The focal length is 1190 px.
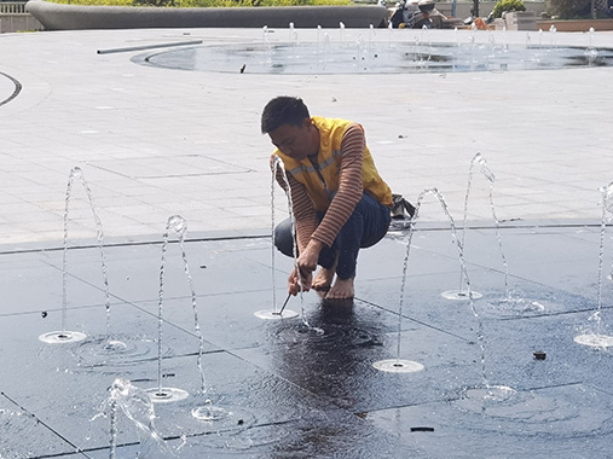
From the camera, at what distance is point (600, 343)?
545 cm

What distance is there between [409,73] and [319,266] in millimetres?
13915

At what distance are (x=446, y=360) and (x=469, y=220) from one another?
3104 millimetres

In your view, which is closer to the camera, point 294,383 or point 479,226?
point 294,383

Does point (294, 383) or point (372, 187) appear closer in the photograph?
point (294, 383)

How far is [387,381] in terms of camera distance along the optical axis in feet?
16.1

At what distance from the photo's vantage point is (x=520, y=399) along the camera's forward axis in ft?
15.4

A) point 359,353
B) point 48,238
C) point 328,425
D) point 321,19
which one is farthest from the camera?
point 321,19

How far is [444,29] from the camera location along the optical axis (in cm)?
3768

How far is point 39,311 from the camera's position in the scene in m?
5.89

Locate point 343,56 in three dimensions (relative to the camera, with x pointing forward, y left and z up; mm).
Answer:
(24506, -772, 3572)

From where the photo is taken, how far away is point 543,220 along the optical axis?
818 centimetres

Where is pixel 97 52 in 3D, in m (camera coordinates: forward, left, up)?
(24.16, 4.26, 3.61)

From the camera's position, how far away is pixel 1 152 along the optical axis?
1119 centimetres

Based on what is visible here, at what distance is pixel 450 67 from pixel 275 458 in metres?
18.0

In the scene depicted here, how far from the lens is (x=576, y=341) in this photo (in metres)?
5.48

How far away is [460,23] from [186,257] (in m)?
34.2

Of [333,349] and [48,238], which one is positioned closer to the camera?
[333,349]

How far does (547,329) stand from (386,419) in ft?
4.93

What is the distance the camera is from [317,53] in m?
25.2

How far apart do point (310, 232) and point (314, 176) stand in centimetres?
28

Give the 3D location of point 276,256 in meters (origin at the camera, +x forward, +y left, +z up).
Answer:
(7.09, 0.18, -0.16)

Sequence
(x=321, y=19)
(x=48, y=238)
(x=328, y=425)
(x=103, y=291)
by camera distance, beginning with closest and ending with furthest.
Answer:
(x=328, y=425), (x=103, y=291), (x=48, y=238), (x=321, y=19)
